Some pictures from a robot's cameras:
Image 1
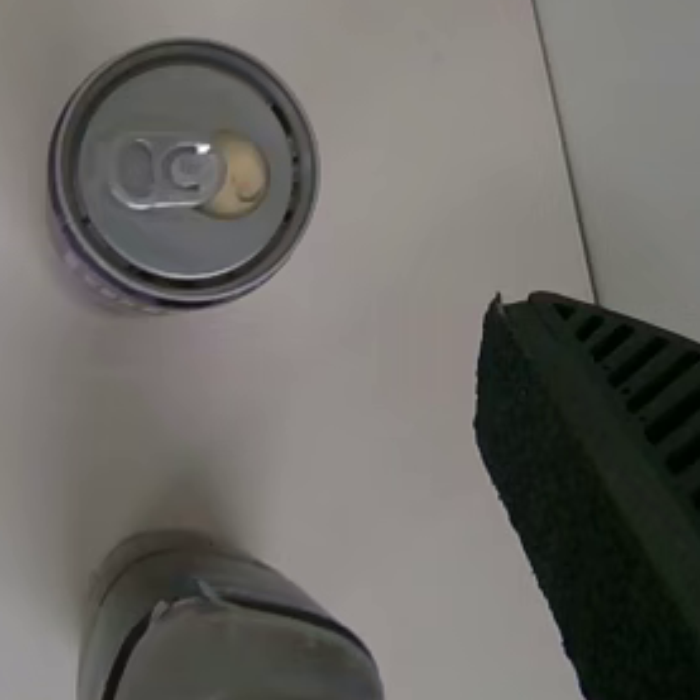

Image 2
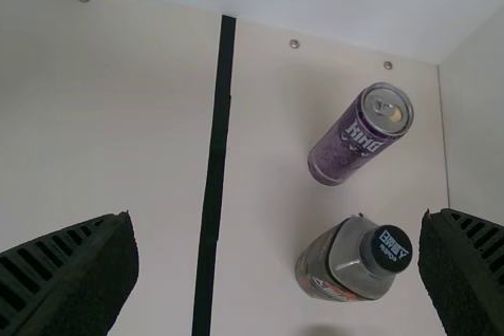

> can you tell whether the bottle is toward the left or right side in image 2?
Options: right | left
right
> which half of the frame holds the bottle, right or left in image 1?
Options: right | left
left
